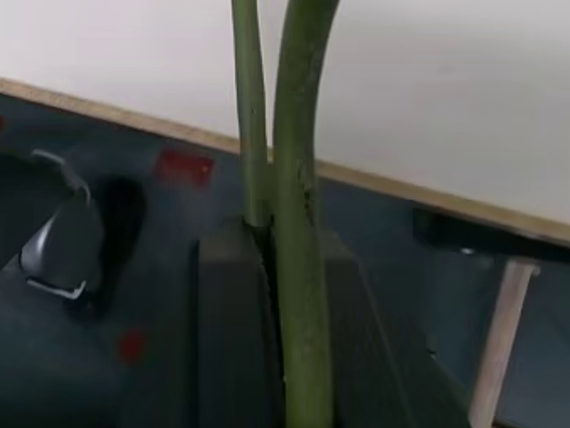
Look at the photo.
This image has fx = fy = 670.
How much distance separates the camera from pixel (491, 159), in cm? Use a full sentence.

Pixel (491, 159) appears at a camera distance of 13 centimetres.

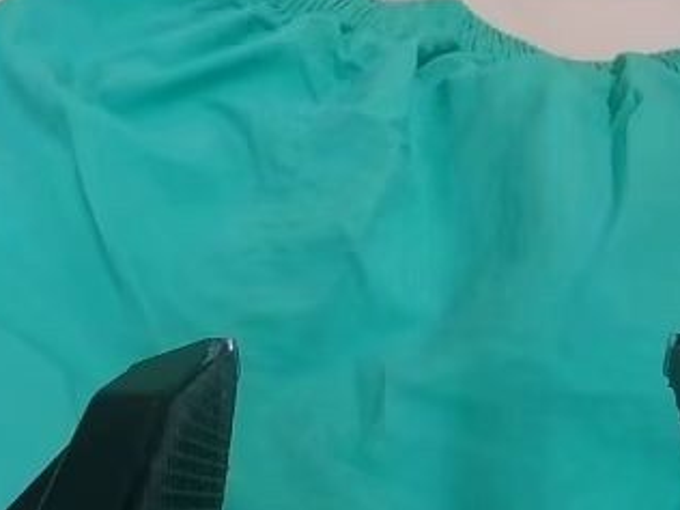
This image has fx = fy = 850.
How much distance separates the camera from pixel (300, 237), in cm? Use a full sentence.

Pixel (300, 237) appears at a camera distance of 22 centimetres.

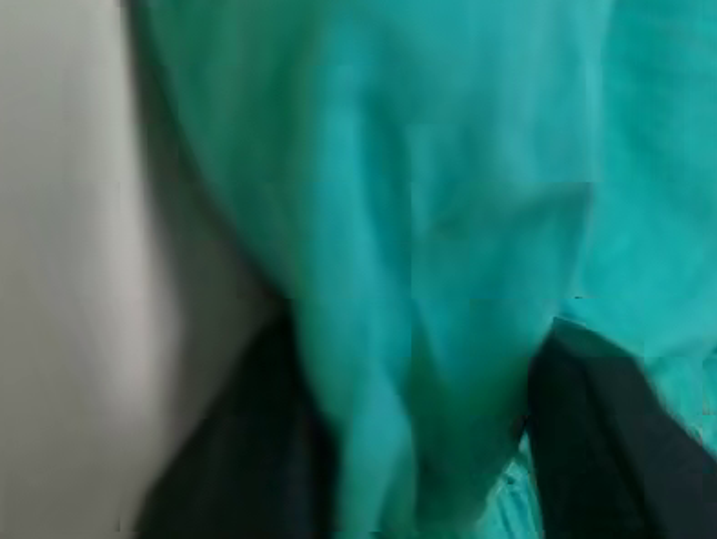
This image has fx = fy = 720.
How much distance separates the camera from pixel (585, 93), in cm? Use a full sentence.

Pixel (585, 93) appears at a camera distance of 8 centimetres.

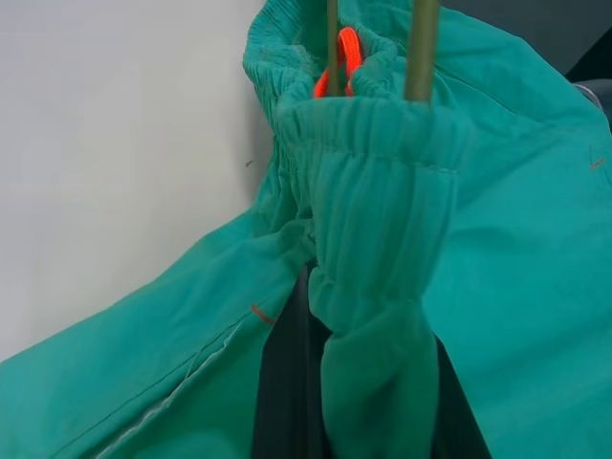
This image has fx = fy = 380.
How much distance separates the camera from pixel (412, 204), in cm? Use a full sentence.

Pixel (412, 204) appears at a camera distance of 6 centimetres.

